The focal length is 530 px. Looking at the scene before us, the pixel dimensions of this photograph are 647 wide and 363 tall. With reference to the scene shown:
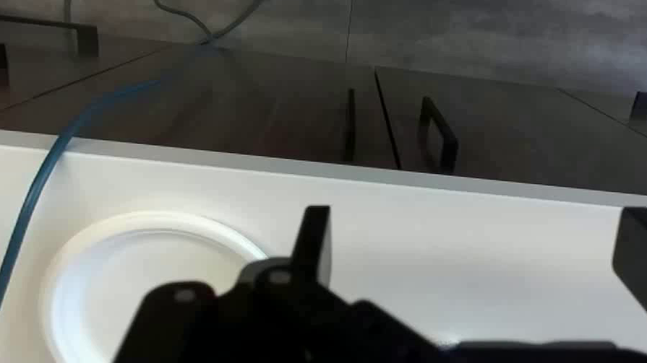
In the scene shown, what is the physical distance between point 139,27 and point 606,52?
113.6 centimetres

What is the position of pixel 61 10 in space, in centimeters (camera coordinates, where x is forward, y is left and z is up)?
(129.4, 60.9, 40.2)

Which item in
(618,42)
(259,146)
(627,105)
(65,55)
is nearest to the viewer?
(259,146)

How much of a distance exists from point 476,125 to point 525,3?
64.0 centimetres

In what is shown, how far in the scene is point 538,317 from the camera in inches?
19.66

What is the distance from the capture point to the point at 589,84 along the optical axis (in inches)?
50.68

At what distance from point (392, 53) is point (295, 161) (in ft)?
2.876

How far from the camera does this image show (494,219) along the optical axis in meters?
0.465

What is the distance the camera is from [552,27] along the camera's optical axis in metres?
1.240

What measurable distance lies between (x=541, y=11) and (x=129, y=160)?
43.35 inches

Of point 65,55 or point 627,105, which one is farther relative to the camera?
point 627,105

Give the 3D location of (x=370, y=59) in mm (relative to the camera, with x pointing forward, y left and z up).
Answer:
(1289, -116, 300)

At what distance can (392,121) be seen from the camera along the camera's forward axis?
0.731 metres

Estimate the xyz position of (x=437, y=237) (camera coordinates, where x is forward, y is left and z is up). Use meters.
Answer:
(0.474, -0.104, -0.051)

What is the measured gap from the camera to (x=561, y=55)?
1264mm

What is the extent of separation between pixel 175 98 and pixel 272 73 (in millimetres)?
314

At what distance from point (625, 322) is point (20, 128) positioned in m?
0.622

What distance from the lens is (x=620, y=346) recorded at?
507 millimetres

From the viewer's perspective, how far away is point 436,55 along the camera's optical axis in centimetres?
127.9

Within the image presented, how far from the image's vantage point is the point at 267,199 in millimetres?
468

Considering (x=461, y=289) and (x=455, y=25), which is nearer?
(x=461, y=289)

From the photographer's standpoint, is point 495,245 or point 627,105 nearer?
point 495,245

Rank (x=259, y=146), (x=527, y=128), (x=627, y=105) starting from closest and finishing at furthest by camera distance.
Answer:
1. (x=259, y=146)
2. (x=527, y=128)
3. (x=627, y=105)
